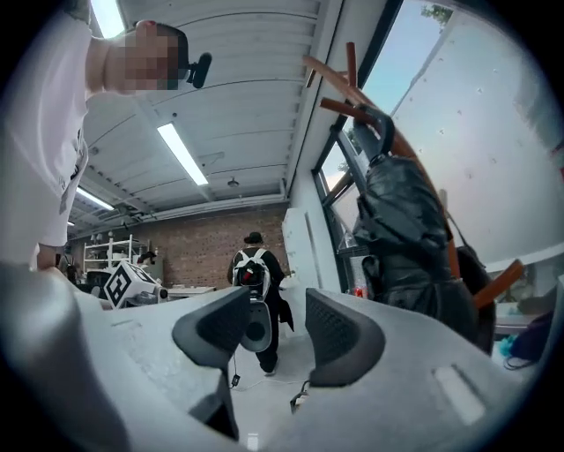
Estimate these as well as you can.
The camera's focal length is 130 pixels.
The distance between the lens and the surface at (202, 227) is 9.8 feet.
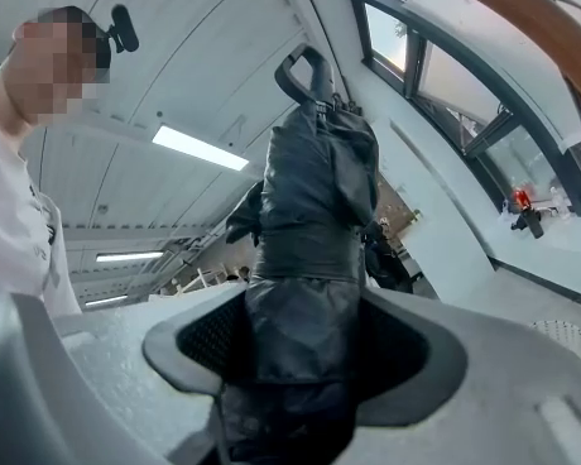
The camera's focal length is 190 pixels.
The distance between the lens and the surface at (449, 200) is 4.5 feet.
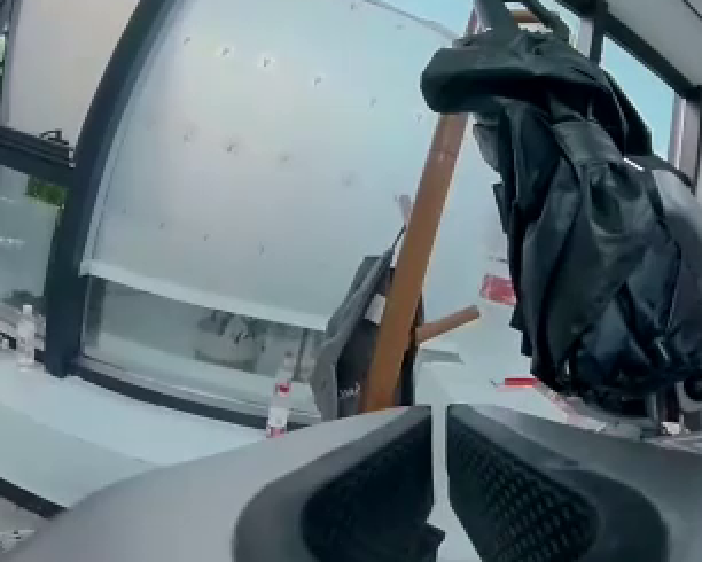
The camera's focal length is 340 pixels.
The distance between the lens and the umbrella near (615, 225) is 0.3 feet.
